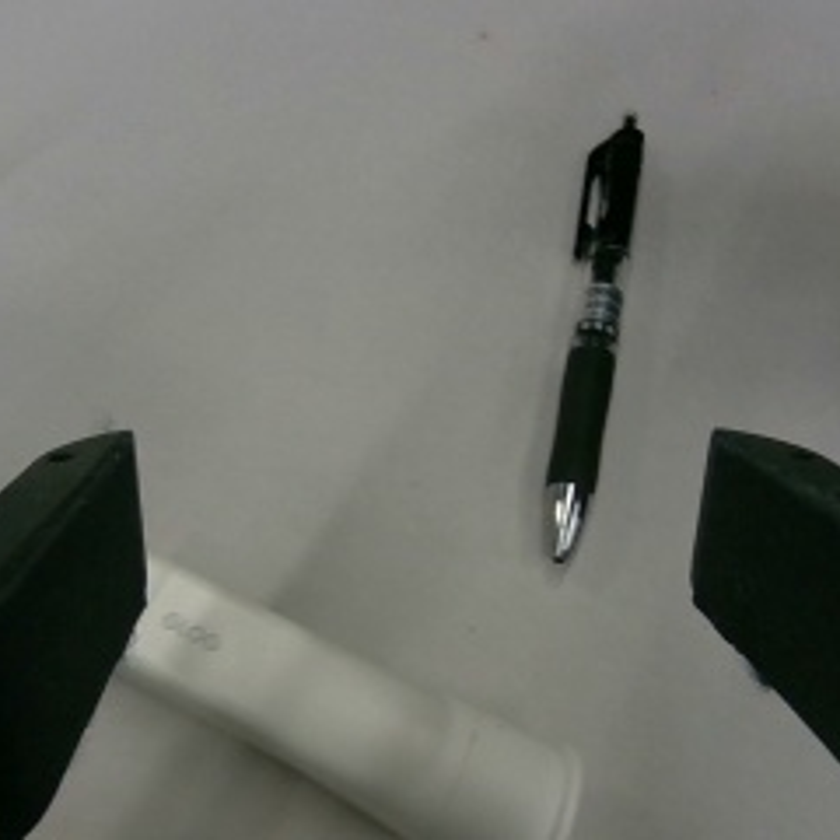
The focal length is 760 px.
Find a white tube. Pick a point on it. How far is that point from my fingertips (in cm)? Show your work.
Where the fingertips would meet: pixel (425, 471), depth ≈ 11.4 cm
White tube: pixel (435, 768), depth ≈ 12.1 cm
Forward = object depth - fingertip depth = 12.1 - 11.4 = 0.7 cm
Right of the fingertips ≈ 0.2 cm
Down from the fingertips ≈ 4.8 cm
Total distance = sqrt(forward^2 + right^2 + down^2) = sqrt(0.7^2 + 0.2^2 + 4.8^2) = 4.9 cm
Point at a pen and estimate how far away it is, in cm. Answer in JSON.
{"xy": [610, 183], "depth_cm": 21.9}
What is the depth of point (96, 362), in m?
0.177
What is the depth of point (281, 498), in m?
0.166
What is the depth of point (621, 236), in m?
0.210
